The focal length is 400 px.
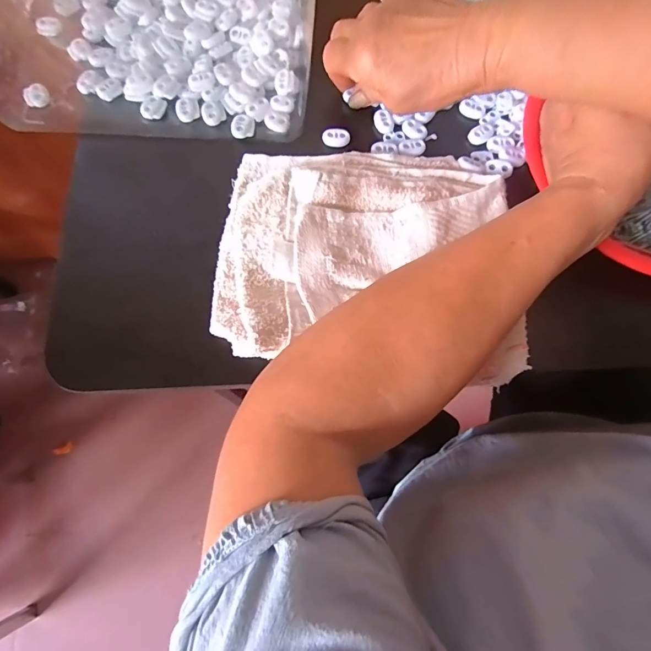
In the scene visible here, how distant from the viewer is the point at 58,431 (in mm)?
979

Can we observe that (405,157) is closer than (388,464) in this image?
Yes

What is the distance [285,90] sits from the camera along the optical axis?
1.091ft

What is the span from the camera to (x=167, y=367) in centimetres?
37.9

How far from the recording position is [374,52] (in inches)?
10.56

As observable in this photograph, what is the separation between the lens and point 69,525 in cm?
99.4

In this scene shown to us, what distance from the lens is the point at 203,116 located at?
336 mm

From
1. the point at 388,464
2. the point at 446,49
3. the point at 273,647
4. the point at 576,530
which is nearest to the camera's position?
the point at 273,647

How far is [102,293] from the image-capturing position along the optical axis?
33.5 centimetres

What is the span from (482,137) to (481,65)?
9.6 cm

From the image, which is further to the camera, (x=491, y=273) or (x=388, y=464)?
(x=388, y=464)

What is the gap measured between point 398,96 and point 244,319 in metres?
0.189

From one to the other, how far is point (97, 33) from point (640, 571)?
1.773 ft

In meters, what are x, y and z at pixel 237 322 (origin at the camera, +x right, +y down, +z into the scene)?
(-0.058, -0.002, 0.265)

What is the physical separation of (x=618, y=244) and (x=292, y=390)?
267mm

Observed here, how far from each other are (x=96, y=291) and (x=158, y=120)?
0.153 m

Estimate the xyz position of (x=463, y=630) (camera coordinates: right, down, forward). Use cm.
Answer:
(6.4, 14.2, 18.5)

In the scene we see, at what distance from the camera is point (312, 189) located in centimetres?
29.7

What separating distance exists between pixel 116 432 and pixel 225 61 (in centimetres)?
99.9

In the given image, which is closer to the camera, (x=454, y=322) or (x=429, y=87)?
(x=454, y=322)

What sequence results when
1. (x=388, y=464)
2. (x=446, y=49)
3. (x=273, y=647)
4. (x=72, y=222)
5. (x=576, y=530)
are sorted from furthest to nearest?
(x=388, y=464)
(x=72, y=222)
(x=446, y=49)
(x=576, y=530)
(x=273, y=647)

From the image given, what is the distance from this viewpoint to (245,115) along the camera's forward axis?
13.21 inches

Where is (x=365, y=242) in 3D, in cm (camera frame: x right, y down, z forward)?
(2.9, -6.1, 29.3)
